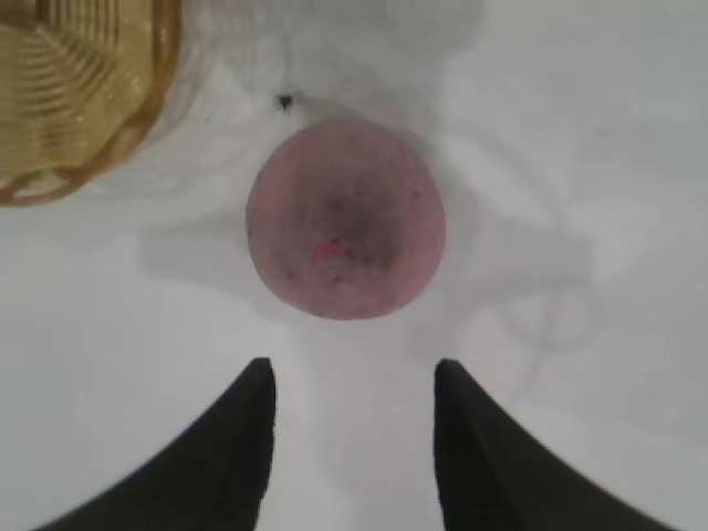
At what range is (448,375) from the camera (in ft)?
0.37

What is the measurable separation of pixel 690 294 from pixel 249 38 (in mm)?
178

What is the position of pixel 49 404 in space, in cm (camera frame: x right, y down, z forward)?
(-12.1, 5.9, 22.5)

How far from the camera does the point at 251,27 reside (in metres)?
0.18

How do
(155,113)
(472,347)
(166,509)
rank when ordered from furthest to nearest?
(472,347), (155,113), (166,509)

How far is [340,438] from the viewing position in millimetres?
229

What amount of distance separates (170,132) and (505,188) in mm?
115

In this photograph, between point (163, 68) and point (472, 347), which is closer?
point (163, 68)

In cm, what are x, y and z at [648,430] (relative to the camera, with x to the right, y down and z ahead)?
(11.4, 7.0, 22.5)

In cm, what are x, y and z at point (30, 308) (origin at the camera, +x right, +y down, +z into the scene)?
(-12.1, 2.0, 21.3)

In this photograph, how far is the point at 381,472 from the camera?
0.766 ft

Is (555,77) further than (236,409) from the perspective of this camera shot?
Yes

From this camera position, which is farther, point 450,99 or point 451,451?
point 450,99

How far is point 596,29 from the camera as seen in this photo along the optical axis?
0.18 metres

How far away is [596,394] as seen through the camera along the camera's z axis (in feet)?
0.72

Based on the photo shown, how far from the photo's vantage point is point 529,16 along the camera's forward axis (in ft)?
0.59

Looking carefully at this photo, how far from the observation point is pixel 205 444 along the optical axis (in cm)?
8.6

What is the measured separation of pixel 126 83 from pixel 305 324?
102mm

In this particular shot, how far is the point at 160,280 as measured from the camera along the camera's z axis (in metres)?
0.21

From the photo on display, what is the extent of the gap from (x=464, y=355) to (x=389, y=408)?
0.04 m

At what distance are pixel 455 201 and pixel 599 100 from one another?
0.184 feet

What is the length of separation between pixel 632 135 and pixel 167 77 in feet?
0.48

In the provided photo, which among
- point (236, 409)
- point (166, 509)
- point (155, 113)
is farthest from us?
point (155, 113)
